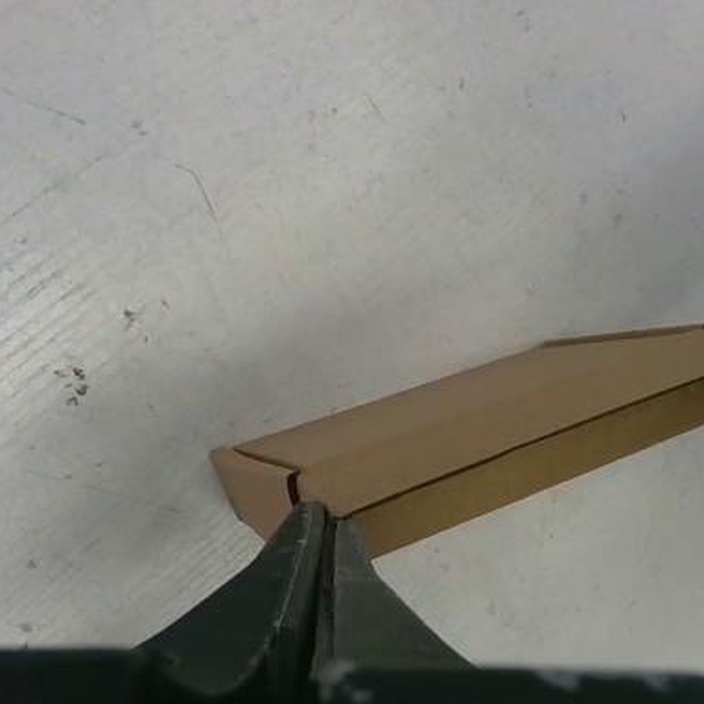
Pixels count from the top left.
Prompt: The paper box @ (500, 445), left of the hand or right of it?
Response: Right.

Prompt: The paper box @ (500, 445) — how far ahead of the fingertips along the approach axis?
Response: 26 millimeters.

